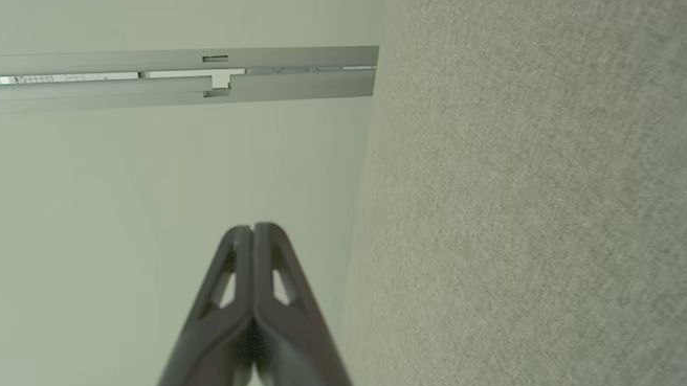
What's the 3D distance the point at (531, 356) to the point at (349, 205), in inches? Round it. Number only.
25
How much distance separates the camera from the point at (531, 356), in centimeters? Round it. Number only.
22
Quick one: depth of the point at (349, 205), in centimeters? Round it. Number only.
86
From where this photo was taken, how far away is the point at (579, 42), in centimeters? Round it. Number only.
19
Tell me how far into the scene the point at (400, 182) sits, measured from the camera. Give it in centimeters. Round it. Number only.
35
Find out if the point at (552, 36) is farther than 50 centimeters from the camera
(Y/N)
N
